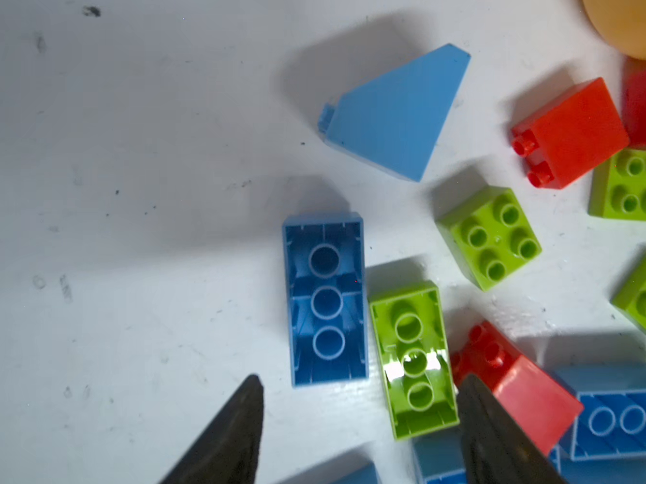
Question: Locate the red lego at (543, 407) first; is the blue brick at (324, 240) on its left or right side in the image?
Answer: Left.

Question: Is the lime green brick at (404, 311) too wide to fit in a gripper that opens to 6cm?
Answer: No.

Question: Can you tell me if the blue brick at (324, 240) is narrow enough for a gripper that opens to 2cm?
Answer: No.

